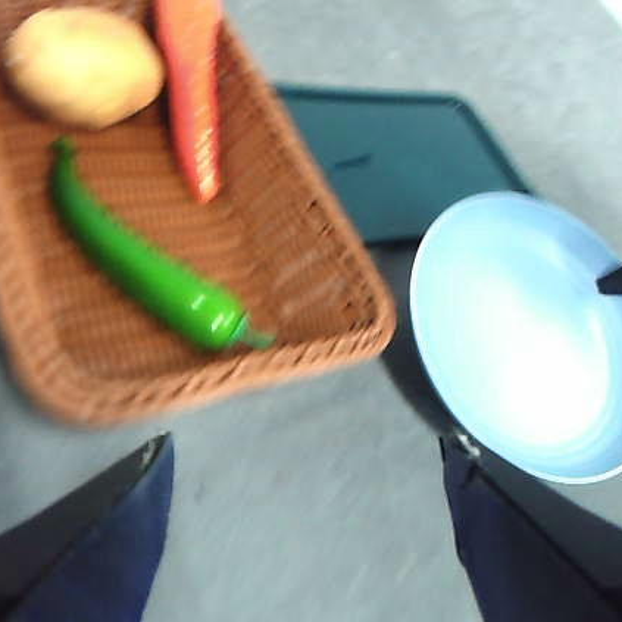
wrist frame vert delta from the tool axis to the tan potato at pixel column 83, row 63 (cm; use signs: + is down) = -7.3
lateral gap from the gripper to the orange carrot at pixel column 187, row 2 (cm; use signs: + is right) = -7.8
forward distance from the jaw tips along the tool axis to the tan potato at pixel column 83, row 63 (cm) = 28.8
fingertip distance (the wicker basket at pixel column 91, row 358) (cm) = 23.6
the orange carrot at pixel column 187, row 2 depth along approach from the gripper tips (cm) = 35.7
the plate at pixel column 546, row 365 along-axis offset from the gripper tips (cm) = 32.4
